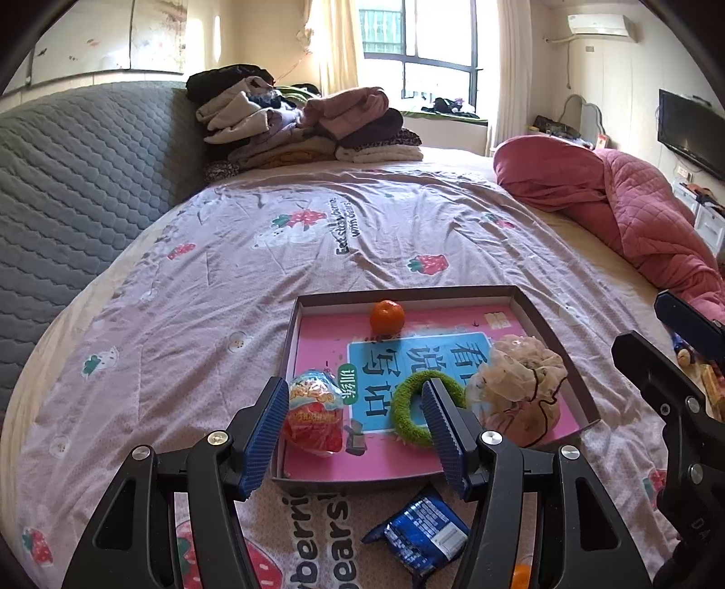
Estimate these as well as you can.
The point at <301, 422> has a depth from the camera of 19.7 centimetres.
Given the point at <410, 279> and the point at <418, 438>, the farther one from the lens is the point at <410, 279>.
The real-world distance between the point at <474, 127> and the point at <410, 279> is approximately 285.6 centimetres.
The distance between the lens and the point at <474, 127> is 227.4 centimetres.
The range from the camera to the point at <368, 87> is 91.6 centimetres.
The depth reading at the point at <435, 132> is 233.3 centimetres.
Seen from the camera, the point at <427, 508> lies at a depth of 15.8 centimetres.
